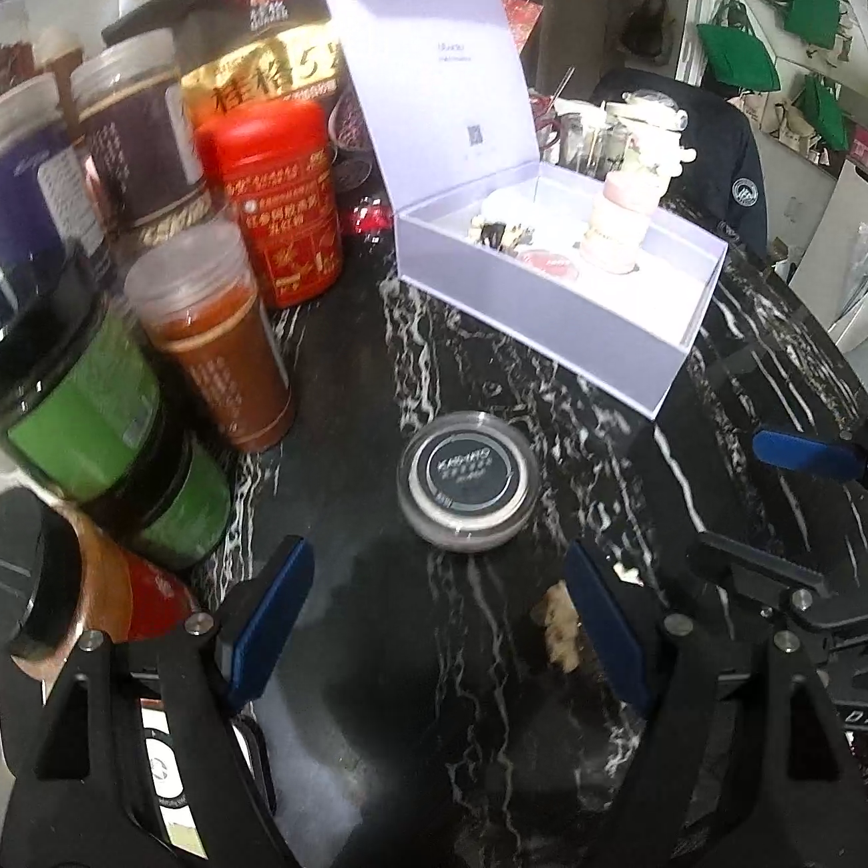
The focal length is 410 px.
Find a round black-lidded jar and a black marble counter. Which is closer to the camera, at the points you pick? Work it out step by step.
Round black-lidded jar: pixel (467, 479), depth ≈ 18.4 cm
Black marble counter: pixel (387, 702), depth ≈ 15.2 cm
Depths: 15.2 < 18.4
Answer: black marble counter
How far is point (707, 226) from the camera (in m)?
0.454
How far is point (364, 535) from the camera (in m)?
0.198
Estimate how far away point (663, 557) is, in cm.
19.0
